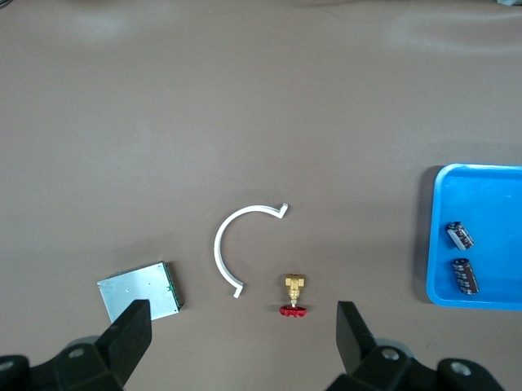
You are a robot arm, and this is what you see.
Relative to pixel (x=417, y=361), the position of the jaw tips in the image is higher.
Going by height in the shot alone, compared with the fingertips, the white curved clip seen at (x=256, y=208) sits higher.
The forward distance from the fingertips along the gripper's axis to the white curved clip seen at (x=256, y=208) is 42 cm.
